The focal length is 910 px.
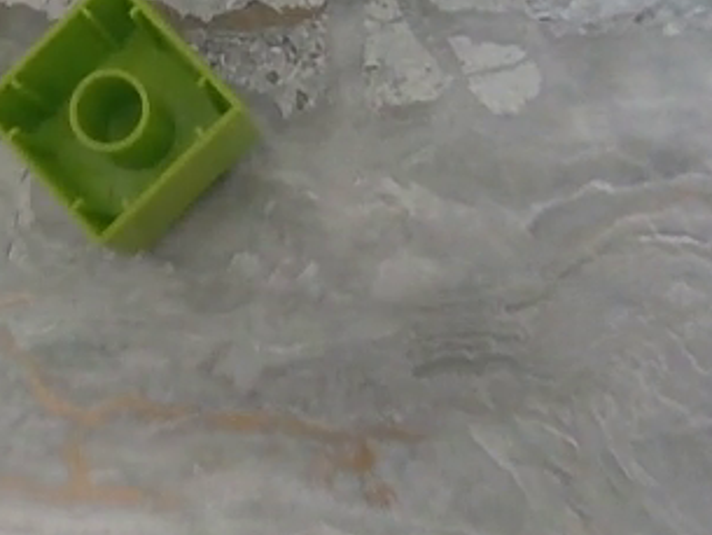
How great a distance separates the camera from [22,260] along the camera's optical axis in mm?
164

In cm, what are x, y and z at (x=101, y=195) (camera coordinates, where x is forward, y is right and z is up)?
(15.1, -4.3, 1.2)

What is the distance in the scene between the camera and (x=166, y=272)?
162 millimetres

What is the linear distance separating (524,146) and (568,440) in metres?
0.051

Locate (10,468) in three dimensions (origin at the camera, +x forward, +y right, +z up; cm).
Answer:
(16.0, -6.4, -3.7)

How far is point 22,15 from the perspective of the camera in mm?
167

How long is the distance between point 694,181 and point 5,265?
0.122 meters

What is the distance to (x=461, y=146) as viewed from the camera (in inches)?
6.37

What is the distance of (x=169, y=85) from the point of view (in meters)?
0.154

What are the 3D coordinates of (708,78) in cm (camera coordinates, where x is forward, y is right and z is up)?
(16.1, 5.8, 3.1)

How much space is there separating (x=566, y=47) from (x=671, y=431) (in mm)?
67

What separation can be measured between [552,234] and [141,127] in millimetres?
71

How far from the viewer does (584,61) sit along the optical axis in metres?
0.162

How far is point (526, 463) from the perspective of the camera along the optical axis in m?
0.157

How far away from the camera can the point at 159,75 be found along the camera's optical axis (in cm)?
15.5

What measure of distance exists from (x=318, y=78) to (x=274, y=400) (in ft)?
0.189

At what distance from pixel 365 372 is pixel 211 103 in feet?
0.173

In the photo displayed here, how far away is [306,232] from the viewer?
16.2 cm
